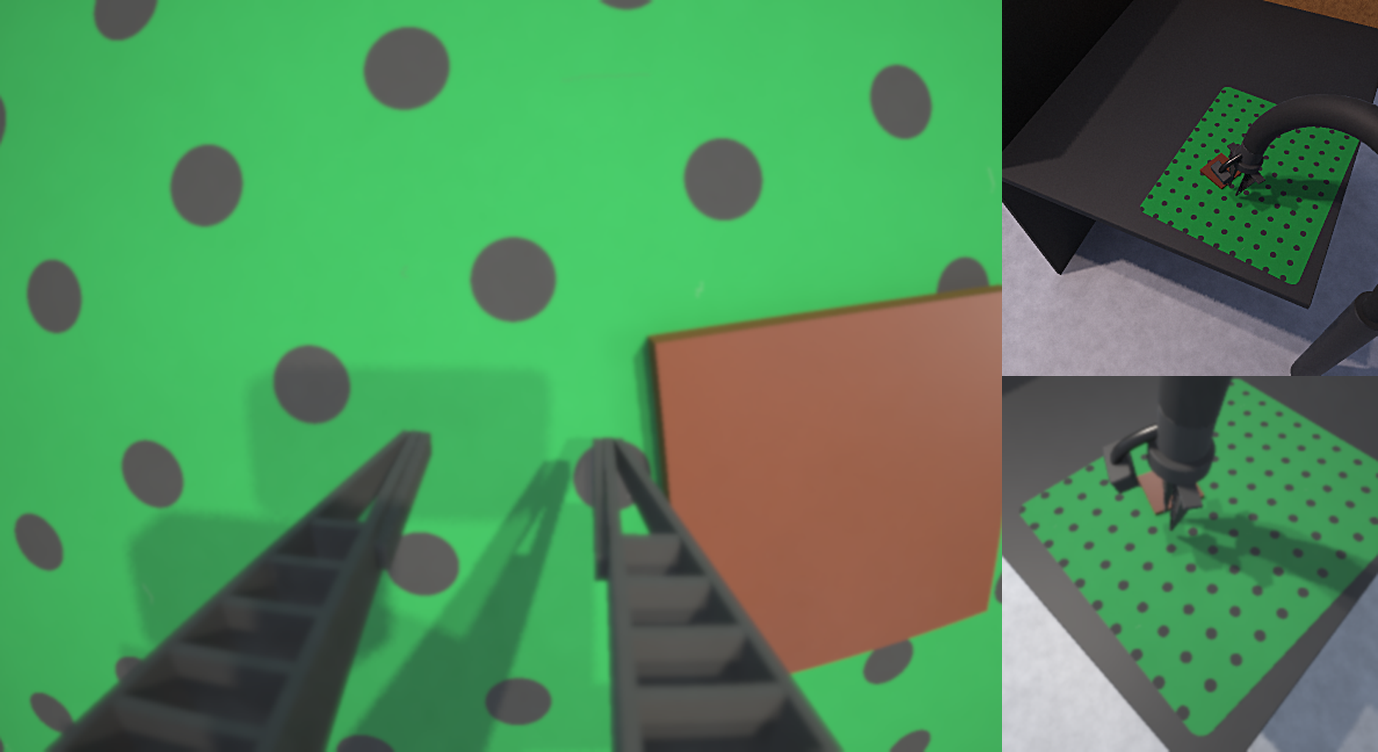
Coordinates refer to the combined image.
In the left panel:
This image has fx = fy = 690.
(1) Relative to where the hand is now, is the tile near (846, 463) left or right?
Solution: Right, I think.
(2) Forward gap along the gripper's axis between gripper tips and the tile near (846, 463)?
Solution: 0.015 m from the fingertips.
